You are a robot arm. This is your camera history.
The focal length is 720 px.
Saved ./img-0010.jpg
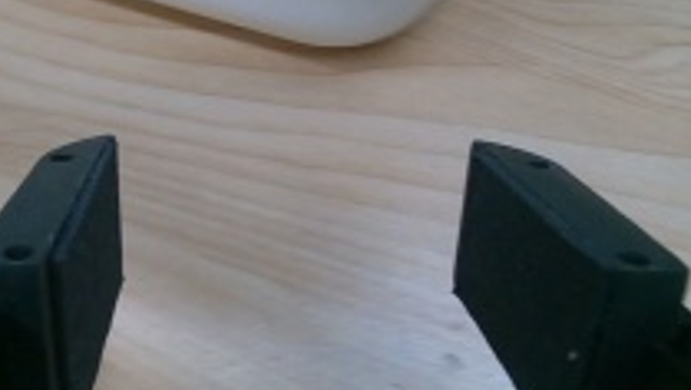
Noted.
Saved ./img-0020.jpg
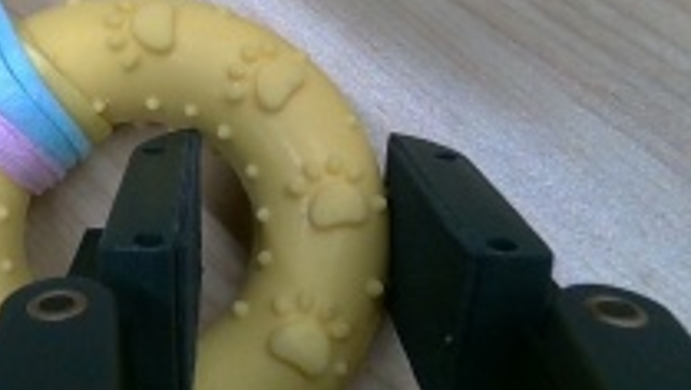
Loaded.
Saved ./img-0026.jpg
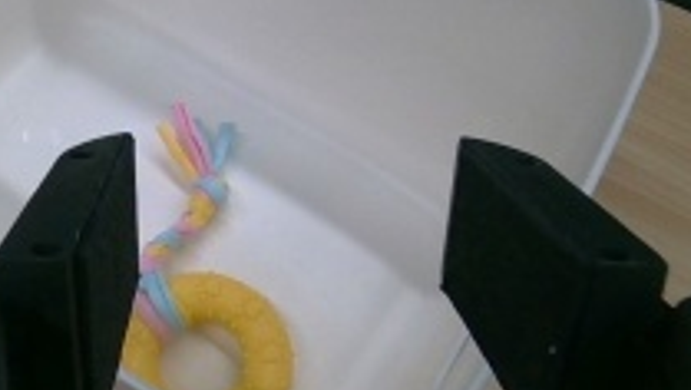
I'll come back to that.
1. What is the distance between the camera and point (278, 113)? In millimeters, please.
340 mm
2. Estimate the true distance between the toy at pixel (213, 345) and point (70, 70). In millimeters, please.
159 mm
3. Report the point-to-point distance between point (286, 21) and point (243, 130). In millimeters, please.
57 mm
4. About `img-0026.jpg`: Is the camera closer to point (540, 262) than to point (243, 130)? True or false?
True
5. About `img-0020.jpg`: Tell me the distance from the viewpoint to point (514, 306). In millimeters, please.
75 mm
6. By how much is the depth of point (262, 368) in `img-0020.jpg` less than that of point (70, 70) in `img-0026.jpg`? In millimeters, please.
253 mm
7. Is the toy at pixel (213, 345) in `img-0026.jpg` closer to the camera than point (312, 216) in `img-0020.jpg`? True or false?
False
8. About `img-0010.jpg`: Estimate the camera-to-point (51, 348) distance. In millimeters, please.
71 mm
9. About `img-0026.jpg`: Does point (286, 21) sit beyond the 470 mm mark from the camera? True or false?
False
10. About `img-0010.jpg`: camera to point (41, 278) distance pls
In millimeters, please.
68 mm
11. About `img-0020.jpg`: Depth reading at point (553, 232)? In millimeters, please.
118 mm
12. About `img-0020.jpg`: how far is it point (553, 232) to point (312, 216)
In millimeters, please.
50 mm
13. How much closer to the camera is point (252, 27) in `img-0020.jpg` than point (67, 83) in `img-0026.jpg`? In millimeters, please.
252 mm
